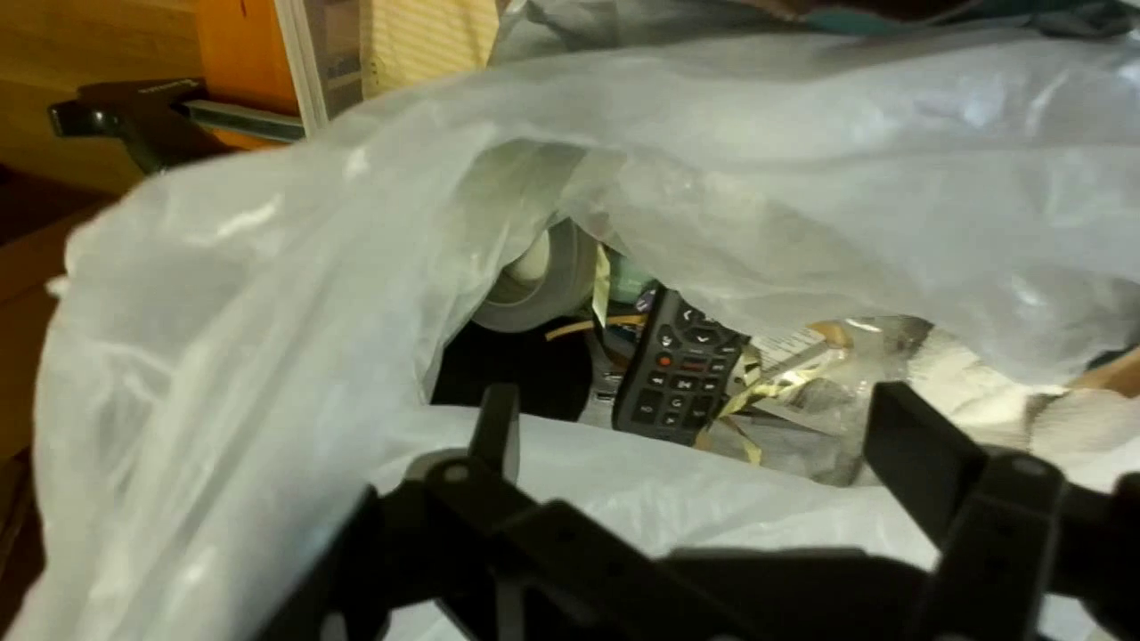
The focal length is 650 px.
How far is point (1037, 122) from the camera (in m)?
0.149
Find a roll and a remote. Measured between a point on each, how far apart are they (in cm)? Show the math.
Roll: at (557, 289), depth ≈ 27.6 cm
Remote: at (678, 374), depth ≈ 29.5 cm
Gap in the image plane ≈ 6.6 cm
Depth gap = 29.5 − 27.6 = 1.9 cm
Straight-line distance = √(gap in the image plane² + depth gap²) = √(6.6² + 1.9²) = 6.9 cm
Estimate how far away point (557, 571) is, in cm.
8.4
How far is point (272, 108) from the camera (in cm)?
41.3
